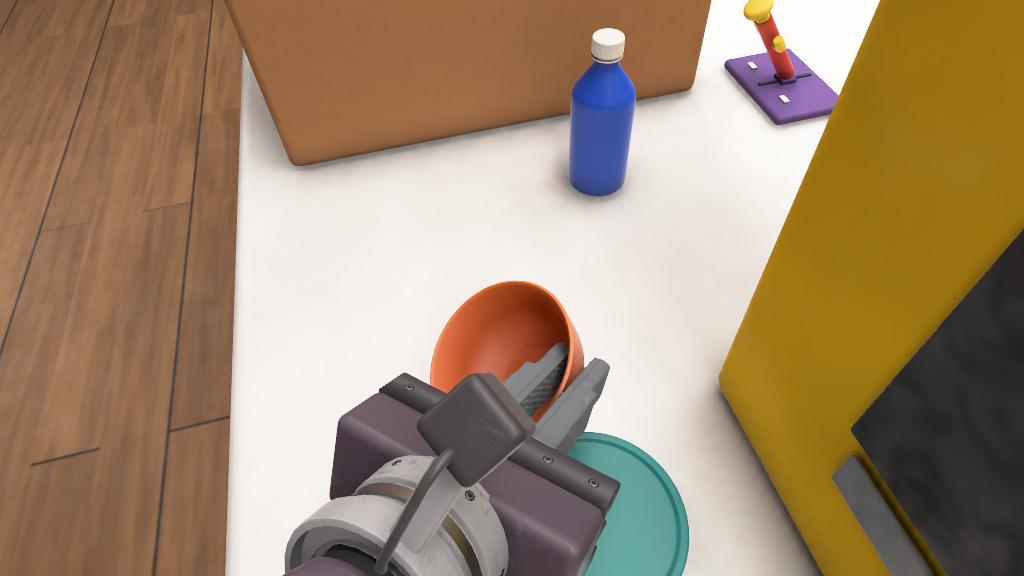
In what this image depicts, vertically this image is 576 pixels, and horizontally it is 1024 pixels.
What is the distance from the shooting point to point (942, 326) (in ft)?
0.808

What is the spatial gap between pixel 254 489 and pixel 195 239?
4.745 ft

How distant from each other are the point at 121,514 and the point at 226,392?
301 millimetres

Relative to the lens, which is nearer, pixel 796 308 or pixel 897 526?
pixel 897 526

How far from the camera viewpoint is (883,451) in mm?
298

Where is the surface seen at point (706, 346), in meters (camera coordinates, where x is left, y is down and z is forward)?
(-0.163, 0.049, 0.511)

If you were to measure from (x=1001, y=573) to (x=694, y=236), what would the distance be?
1.254ft

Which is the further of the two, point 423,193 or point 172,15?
point 172,15

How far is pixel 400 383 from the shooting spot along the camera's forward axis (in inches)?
10.98

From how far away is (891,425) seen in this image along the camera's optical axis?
28.8cm

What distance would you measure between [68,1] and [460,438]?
3.363 meters

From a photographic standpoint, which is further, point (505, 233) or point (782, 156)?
point (782, 156)

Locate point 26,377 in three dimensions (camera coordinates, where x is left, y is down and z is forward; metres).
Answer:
(1.134, 0.209, 1.428)

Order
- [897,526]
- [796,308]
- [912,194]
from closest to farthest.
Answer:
[912,194], [897,526], [796,308]

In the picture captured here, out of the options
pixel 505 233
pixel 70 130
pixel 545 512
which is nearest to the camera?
pixel 545 512

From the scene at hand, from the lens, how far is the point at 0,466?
1290 millimetres

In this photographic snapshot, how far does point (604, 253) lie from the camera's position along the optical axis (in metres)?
0.581

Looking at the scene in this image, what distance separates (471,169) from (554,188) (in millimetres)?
95

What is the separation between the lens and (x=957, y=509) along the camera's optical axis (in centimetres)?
26.0

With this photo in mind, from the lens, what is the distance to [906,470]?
0.285 m

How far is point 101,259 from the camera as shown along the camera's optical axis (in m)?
1.658

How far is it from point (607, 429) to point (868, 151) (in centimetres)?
27.3

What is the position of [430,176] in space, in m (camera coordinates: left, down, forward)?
(0.088, -0.121, 0.661)
